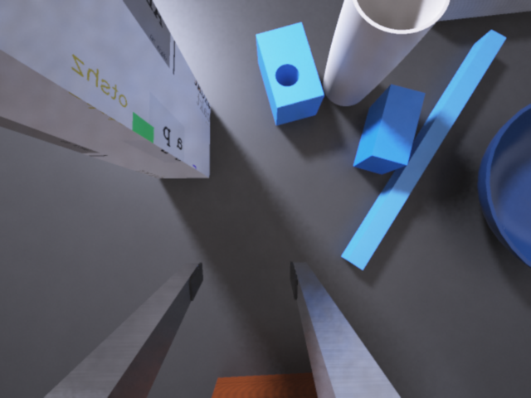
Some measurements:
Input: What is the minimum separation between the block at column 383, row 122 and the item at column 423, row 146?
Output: 0.01 m
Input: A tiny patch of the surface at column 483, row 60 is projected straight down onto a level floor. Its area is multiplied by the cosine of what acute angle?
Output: 0 degrees
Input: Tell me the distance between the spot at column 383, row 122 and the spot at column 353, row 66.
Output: 0.05 m
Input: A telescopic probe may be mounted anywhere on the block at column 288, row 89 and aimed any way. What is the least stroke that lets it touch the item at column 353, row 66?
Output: 0.01 m
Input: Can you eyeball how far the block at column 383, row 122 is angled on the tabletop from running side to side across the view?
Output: 73 degrees
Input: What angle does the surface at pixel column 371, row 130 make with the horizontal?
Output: 90 degrees
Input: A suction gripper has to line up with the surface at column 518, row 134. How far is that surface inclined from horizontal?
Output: 37 degrees
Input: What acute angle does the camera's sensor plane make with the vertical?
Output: 85 degrees
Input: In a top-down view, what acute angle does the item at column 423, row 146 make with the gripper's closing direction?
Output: 56 degrees
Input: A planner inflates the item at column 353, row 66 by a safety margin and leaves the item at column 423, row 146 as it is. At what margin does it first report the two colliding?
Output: 0.06 m
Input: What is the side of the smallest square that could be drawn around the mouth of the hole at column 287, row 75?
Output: 0.02 m
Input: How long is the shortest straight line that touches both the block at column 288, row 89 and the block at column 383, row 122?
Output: 0.05 m
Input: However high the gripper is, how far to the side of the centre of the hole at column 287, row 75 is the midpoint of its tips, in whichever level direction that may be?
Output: 0.16 m
